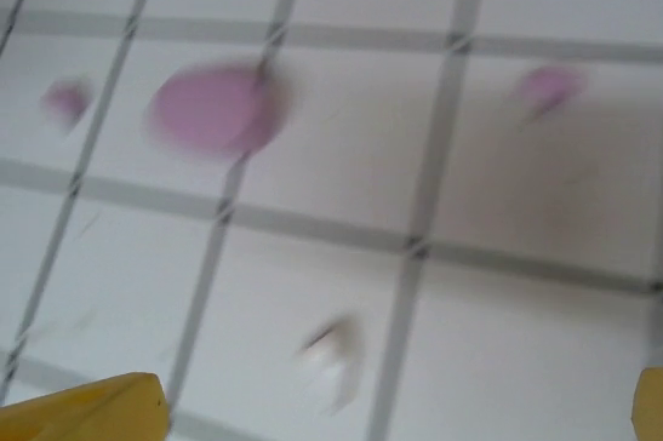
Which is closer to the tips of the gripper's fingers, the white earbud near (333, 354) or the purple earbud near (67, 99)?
The white earbud

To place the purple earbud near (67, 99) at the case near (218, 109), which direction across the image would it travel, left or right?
Right

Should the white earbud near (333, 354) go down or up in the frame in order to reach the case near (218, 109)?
Up

